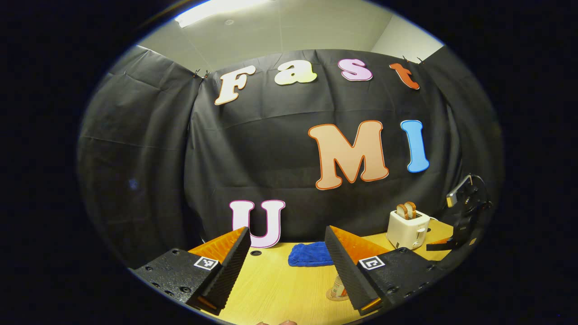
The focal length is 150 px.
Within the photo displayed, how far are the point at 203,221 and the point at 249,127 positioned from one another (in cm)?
66.2

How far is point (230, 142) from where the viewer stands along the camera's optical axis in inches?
26.66

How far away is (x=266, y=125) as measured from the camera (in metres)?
0.649

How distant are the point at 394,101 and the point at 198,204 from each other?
4.157ft

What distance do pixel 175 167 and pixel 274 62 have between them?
1.011m

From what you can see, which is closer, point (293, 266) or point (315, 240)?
point (293, 266)

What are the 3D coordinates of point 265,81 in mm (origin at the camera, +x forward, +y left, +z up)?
(728, 139, 567)

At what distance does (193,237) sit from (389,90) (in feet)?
4.964

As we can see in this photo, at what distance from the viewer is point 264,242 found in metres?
0.556

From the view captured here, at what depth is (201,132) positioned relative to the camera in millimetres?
714

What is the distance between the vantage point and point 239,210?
0.631 meters

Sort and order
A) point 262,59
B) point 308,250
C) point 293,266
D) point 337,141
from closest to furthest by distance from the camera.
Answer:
point 293,266 → point 308,250 → point 337,141 → point 262,59

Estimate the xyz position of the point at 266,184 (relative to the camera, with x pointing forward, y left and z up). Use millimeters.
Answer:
(642, 103, -102)

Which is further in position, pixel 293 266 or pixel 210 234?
pixel 210 234

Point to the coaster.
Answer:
(333, 298)

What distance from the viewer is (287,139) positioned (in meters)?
0.629

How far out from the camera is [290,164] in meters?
0.627

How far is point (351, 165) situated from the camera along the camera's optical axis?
0.575 m
